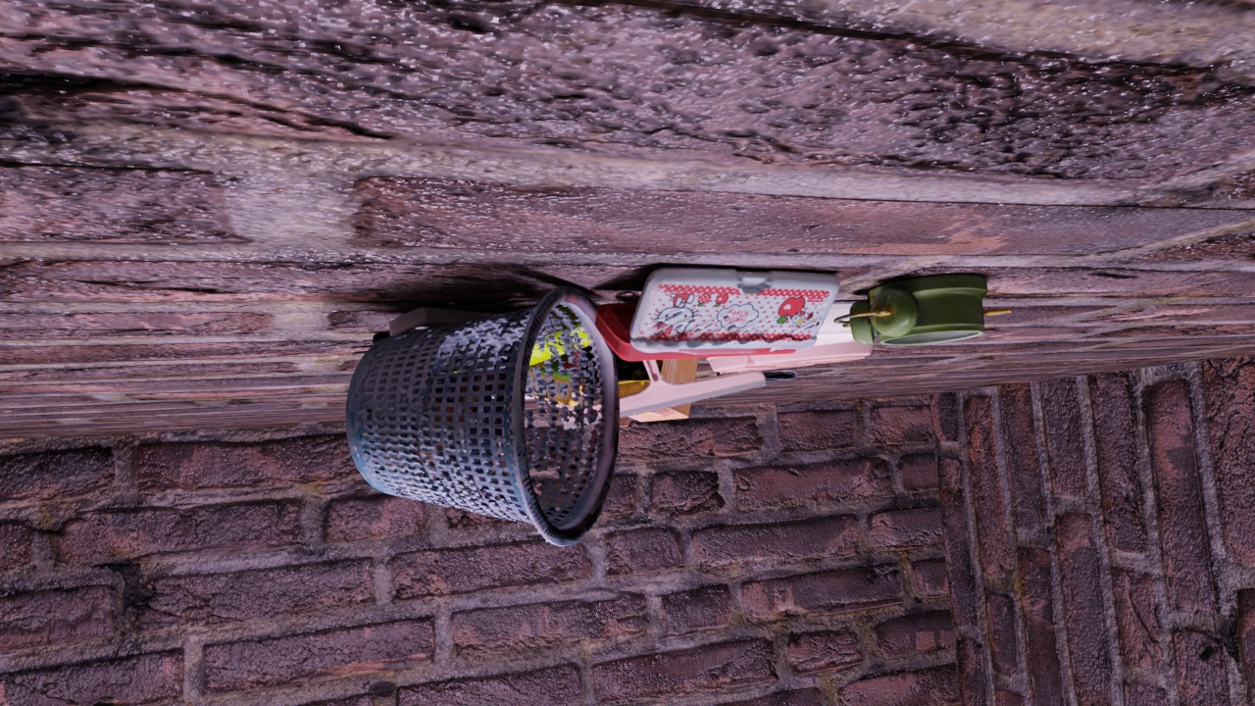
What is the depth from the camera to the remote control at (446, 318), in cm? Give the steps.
Opposite edges: (388, 334), (491, 314)
Real size across the view ≈ 10.5 cm
Size in pixels = √((491 − 388)² + (334 − 314)²) = 105 px
Focal length ≈ 900 px
Distance = focal length × real size / size in pixels = 900 × 10.5 / 105 = 90.0 cm
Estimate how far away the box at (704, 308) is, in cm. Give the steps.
Opposite edges: (598, 314), (834, 302)
Real size across the view ≈ 21.5 cm
Size in pixels = √((834 − 598)² + (314 − 302)²) = 236 px
Distance = focal length × real size / size in pixels = 900 × 21.5 / 236 = 82.0 cm
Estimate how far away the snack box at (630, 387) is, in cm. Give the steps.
Opposite edges: (619, 380), (694, 380)
Real size across the view ≈ 9.6 cm
Size in pixels = 694 − 619 = 75 px
Distance = focal length × real size / size in pixels = 900 × 9.6 / 75 = 115.2 cm
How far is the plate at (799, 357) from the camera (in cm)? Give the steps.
Opposite edges: (711, 368), (872, 348)
Real size across the view ≈ 22.3 cm
Size in pixels = √((872 − 711)² + (368 − 348)²) = 162 px
Distance = focal length × real size / size in pixels = 900 × 22.3 / 162 = 123.9 cm
